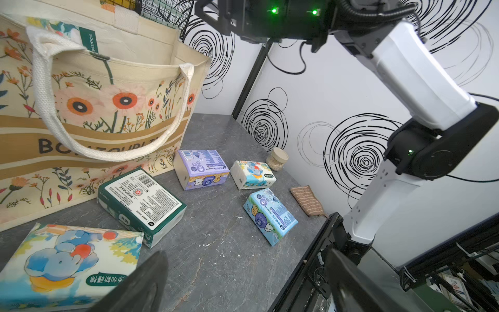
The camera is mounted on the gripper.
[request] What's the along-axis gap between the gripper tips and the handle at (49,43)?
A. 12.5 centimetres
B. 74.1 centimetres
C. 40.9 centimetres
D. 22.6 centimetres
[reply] A. 12.5 centimetres
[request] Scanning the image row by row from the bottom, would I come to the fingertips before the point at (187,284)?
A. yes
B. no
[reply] B. no
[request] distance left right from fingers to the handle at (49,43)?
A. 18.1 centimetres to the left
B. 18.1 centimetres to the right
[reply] A. 18.1 centimetres to the left
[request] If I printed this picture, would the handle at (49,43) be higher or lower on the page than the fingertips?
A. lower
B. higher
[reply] B. higher
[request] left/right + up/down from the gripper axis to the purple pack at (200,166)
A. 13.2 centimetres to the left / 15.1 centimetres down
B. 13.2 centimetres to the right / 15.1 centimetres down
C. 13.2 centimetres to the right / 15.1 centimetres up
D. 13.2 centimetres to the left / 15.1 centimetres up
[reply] A. 13.2 centimetres to the left / 15.1 centimetres down
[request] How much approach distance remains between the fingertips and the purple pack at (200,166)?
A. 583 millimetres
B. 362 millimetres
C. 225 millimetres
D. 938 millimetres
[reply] B. 362 millimetres
